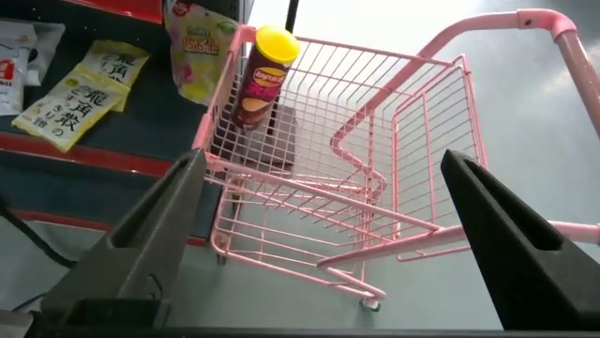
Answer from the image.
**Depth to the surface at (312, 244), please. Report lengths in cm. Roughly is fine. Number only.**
113

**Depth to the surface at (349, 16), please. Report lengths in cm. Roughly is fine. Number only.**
183

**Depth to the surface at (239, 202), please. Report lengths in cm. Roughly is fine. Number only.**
109

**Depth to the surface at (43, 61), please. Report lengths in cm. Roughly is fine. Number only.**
68

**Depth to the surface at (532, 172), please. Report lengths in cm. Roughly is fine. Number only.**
163

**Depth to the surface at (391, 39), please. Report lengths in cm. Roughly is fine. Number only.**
182

